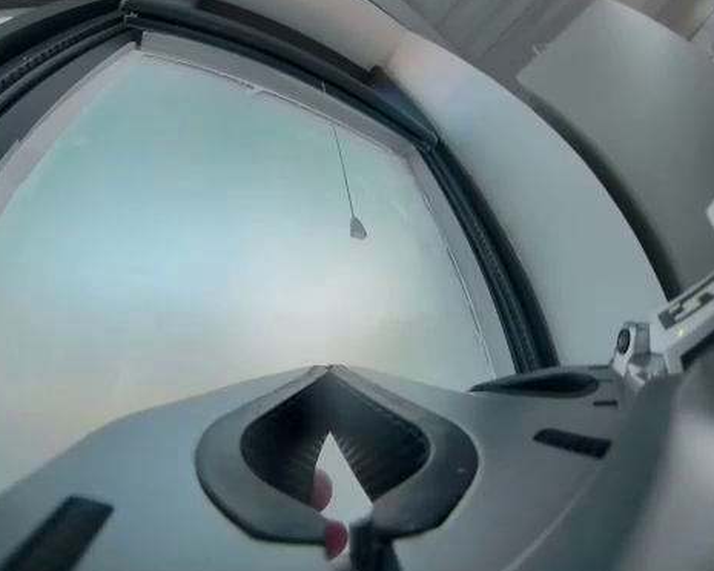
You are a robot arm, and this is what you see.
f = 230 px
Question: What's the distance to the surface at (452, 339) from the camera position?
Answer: 38.3 centimeters.

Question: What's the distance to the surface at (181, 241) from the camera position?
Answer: 17.9 centimeters.

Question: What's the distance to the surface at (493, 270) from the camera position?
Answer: 45.8 centimeters.

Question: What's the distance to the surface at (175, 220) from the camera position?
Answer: 18.1 centimeters.

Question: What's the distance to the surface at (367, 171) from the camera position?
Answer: 47.0 centimeters.

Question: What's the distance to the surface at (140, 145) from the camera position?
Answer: 17.4 centimeters.

